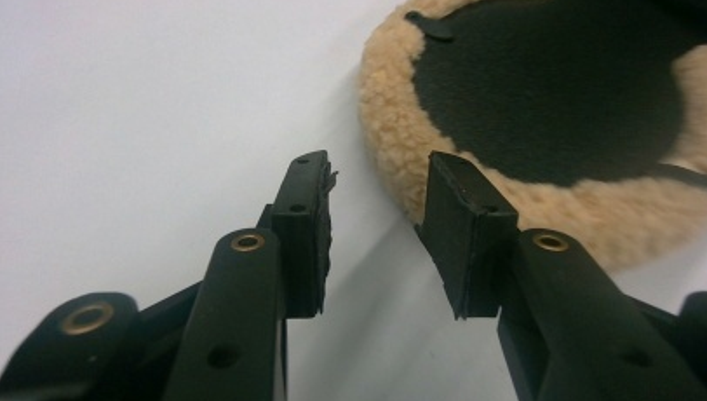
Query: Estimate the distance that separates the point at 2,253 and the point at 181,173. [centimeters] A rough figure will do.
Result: 7 cm
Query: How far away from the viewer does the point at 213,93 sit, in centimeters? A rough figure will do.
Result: 17 cm
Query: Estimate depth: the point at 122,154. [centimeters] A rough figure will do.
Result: 16 cm
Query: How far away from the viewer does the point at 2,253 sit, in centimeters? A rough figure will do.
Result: 14 cm
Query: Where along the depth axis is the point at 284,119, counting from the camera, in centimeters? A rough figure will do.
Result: 16 cm
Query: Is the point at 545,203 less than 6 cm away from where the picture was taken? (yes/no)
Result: no
